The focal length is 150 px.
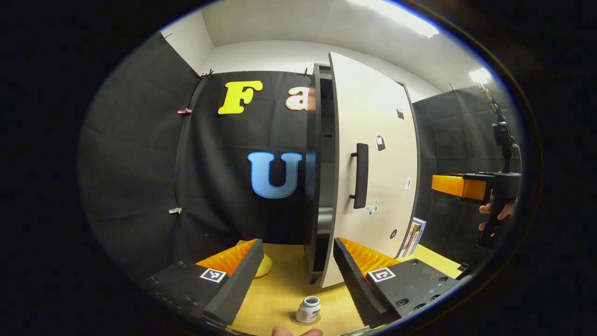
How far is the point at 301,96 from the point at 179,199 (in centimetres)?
110.1

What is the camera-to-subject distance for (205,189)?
2.549ft

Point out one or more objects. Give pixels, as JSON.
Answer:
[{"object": "coaster", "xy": [298, 320]}]

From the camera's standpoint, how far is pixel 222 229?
0.799 meters

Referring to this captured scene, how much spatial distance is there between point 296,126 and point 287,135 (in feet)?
0.284

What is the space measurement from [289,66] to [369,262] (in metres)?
1.306

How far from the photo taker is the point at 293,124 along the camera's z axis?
0.876 meters

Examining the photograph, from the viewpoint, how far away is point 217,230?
79.3 cm

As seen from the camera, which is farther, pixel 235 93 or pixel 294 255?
pixel 235 93

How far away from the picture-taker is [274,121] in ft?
2.813

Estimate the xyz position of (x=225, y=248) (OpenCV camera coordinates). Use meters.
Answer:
(-0.491, 0.610, 0.803)

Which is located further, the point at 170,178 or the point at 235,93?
the point at 235,93

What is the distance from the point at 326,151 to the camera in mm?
690

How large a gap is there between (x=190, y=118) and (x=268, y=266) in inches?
41.04

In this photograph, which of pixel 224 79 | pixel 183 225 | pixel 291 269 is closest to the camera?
pixel 291 269

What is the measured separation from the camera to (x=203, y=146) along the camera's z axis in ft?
2.511

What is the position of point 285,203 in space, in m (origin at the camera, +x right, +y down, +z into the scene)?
(-0.067, 0.214, 0.839)

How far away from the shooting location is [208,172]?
2.560 ft
